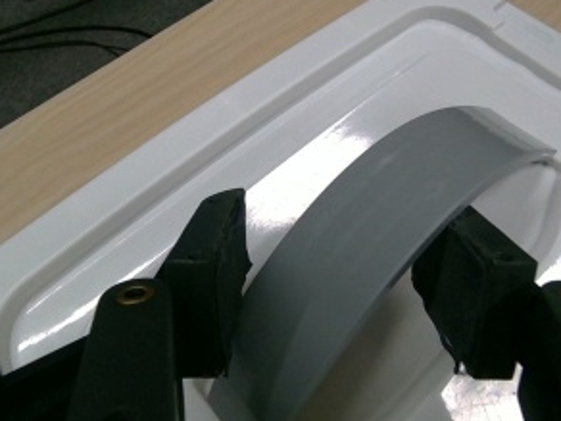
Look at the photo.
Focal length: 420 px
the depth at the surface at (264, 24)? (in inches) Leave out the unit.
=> 14.1
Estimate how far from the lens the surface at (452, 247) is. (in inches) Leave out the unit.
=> 3.3
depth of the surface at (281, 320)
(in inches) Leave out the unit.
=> 3.4
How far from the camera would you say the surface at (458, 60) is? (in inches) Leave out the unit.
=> 12.3
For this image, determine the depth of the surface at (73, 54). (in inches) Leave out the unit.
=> 49.1
